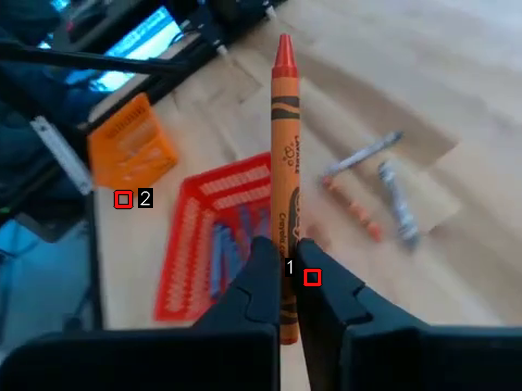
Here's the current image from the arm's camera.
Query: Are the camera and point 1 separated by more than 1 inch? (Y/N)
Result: Y
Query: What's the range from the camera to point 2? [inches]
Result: 20.6 inches
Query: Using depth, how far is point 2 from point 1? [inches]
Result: 19.5 inches
